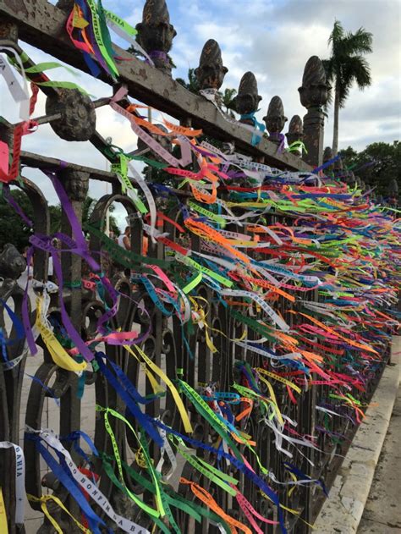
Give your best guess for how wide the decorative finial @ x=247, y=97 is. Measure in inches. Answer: 3.6
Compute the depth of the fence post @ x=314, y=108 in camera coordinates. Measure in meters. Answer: 3.077
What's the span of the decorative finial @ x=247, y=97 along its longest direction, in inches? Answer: 7.3
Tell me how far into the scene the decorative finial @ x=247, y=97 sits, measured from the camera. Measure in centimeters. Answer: 225.3
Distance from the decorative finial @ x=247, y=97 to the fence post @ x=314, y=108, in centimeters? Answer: 92.7
